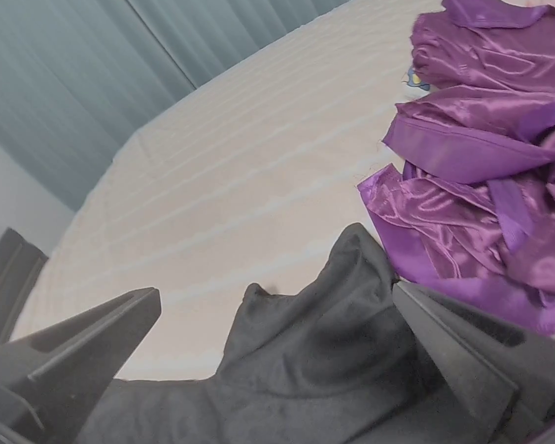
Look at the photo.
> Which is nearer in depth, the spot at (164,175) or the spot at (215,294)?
The spot at (215,294)
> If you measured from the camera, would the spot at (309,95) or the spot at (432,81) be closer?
The spot at (432,81)
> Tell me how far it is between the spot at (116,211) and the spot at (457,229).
Roughly 652 millimeters
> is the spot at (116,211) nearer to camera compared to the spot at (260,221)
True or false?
False
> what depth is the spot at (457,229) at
Roughly 149 millimeters
